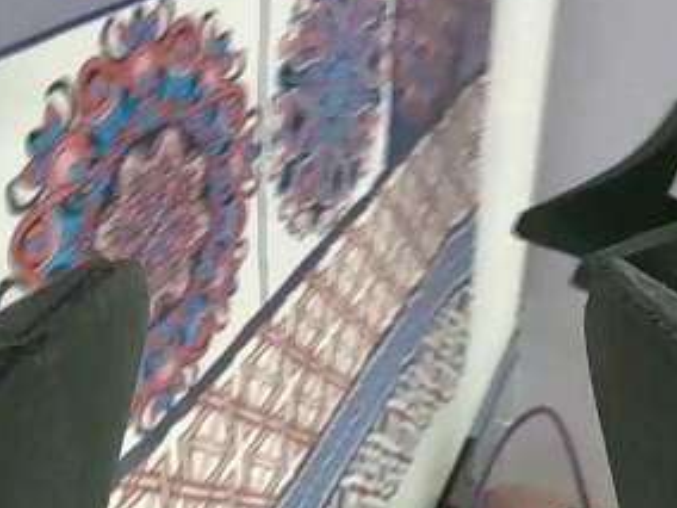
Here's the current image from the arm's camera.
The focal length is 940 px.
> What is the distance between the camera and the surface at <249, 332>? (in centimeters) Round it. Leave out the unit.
30
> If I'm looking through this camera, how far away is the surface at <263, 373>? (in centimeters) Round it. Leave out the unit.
32
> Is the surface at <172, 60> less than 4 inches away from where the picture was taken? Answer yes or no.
No
